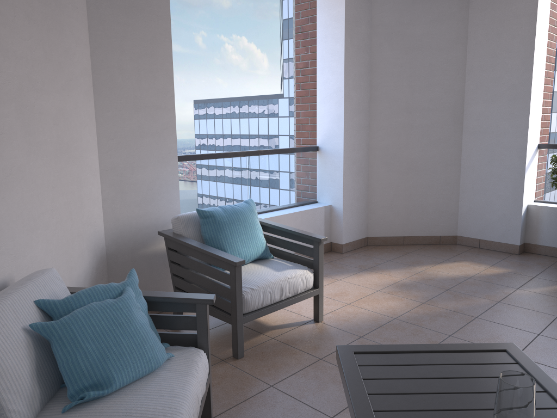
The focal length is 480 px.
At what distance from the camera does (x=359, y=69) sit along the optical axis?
4.87 meters

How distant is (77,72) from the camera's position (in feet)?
9.01

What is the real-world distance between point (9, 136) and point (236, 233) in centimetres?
150

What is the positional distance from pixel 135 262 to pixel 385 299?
188 centimetres

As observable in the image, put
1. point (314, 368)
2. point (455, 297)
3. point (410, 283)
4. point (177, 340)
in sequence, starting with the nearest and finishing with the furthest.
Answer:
point (177, 340) → point (314, 368) → point (455, 297) → point (410, 283)

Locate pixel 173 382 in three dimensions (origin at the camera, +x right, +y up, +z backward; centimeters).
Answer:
(-39, -64, -179)

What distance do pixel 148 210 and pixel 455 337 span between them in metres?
2.19

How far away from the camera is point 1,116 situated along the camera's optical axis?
6.50 ft

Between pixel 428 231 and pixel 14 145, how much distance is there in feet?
14.1

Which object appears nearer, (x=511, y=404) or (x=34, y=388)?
(x=511, y=404)

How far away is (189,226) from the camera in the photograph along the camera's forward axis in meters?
3.18

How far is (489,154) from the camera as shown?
4951mm

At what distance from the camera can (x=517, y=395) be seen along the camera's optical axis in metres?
1.10

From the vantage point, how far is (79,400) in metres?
1.63

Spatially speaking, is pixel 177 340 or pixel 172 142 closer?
pixel 177 340

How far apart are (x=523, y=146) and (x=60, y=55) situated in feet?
13.6

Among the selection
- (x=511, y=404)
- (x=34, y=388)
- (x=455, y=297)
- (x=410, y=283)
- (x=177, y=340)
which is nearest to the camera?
(x=511, y=404)

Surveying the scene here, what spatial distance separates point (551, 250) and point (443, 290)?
5.53ft

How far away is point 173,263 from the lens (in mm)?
3176

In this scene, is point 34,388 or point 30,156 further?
point 30,156

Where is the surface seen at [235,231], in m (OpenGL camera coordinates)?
(-0.28, -0.15, -3.17)

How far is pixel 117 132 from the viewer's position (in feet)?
10.2

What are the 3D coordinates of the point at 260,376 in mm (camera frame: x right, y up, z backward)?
(-96, -906, -2614)
